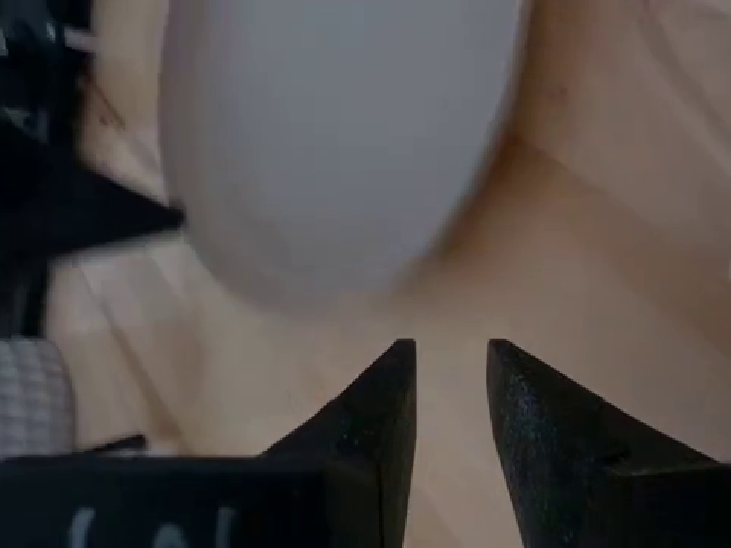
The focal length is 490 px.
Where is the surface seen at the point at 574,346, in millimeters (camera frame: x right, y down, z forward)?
(60, 21, 134)

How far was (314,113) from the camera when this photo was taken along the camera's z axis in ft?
0.683

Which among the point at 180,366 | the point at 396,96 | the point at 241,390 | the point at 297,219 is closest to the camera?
the point at 396,96

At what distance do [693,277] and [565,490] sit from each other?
0.256 ft

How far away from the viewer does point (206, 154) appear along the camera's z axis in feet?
0.858

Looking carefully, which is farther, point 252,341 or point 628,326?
point 252,341

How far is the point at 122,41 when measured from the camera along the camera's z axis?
0.350 metres

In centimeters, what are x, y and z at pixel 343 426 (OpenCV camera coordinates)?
(-0.3, 2.1, 6.7)

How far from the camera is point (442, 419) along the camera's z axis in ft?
0.550

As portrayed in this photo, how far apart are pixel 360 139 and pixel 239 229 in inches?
3.32

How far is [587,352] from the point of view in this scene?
5.20 inches

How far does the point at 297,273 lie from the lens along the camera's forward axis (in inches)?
8.46

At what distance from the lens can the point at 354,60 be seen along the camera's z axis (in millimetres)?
192

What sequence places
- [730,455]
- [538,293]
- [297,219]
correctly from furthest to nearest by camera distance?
[297,219] > [538,293] > [730,455]

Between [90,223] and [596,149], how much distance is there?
194 mm

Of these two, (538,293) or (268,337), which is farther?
(268,337)

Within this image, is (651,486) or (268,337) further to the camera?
(268,337)

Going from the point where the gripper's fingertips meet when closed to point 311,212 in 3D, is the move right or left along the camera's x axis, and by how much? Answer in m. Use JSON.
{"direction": "left", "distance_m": 0.044}

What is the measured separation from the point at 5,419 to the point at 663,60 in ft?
1.704

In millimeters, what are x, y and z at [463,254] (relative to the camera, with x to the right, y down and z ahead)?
(33, -6, 161)

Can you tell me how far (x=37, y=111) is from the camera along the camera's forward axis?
0.395 m

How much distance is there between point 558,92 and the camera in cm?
13.7

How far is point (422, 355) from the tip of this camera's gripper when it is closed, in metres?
0.066

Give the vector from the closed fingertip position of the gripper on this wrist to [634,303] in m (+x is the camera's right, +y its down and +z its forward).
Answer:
(0.049, -0.012, 0.015)

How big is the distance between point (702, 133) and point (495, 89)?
0.061 meters

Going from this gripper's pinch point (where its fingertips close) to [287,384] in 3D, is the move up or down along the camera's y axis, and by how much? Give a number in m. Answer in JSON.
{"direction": "down", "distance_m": 0.030}

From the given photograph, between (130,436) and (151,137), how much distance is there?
0.660 ft
